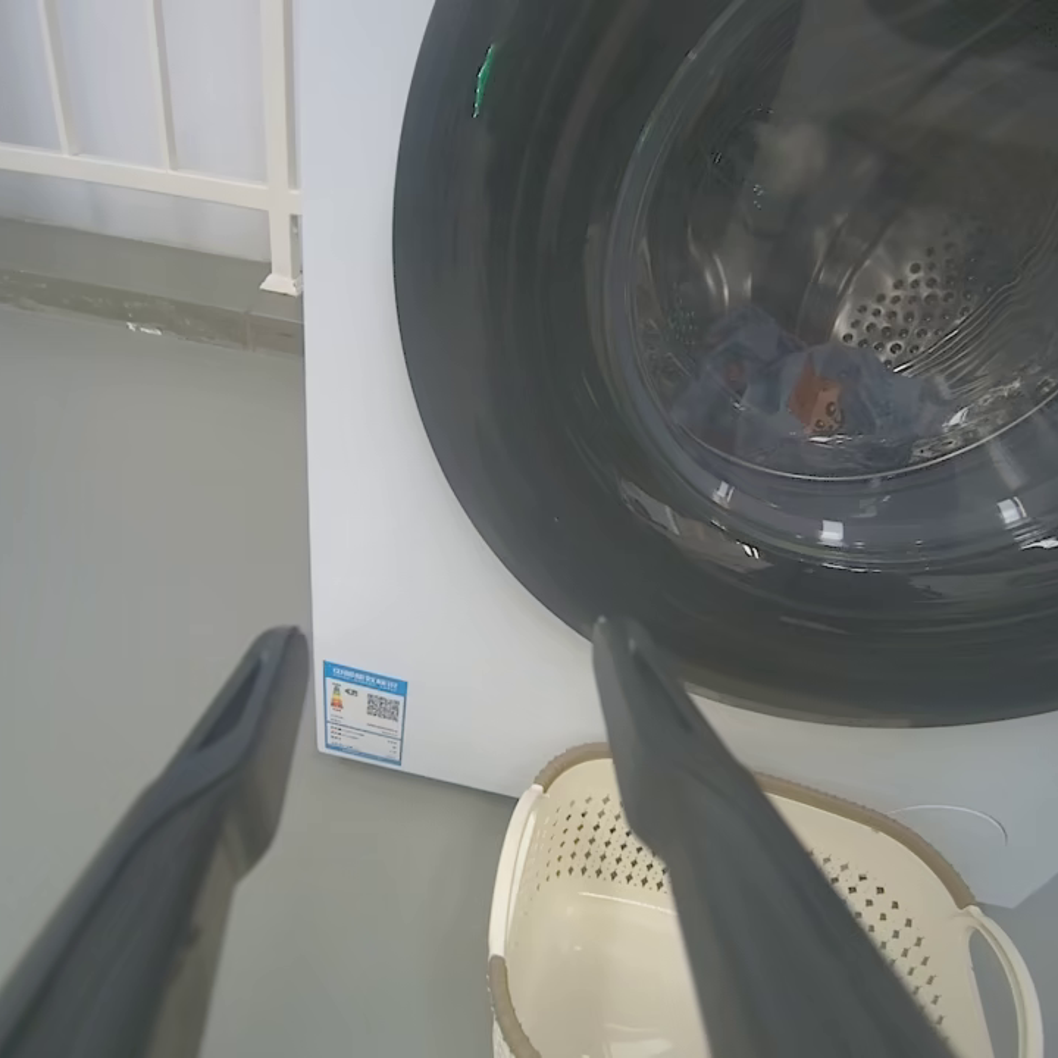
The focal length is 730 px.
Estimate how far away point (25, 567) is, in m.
0.768
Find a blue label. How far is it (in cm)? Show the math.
Pixel: (365, 711)
Endpoints: (321, 709), (404, 717)
Apparent size = sqrt((404 - 321)**2 + (717 - 709)**2) = 83 px
Real size ~ 6.8 cm
Depth = focal length * real size / apparent size = 730 * 6.8 / 83 = 59.8 cm
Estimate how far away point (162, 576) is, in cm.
78.0
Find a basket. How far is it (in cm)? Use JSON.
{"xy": [575, 867], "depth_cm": 54.6}
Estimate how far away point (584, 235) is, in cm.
33.0
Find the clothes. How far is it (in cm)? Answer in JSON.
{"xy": [810, 404], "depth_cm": 46.1}
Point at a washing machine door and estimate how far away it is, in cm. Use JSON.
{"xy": [487, 369], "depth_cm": 34.5}
